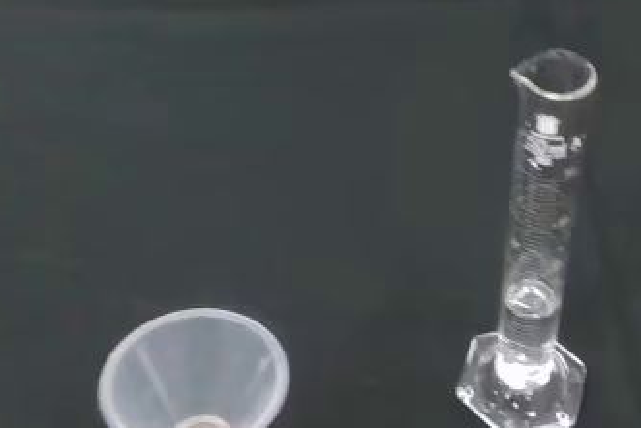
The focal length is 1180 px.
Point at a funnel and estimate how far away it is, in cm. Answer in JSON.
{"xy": [194, 382], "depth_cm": 43.4}
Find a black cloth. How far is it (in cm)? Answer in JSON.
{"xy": [159, 43], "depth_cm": 74.5}
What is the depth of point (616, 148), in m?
0.681
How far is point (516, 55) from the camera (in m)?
0.742
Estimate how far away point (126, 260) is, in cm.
61.4
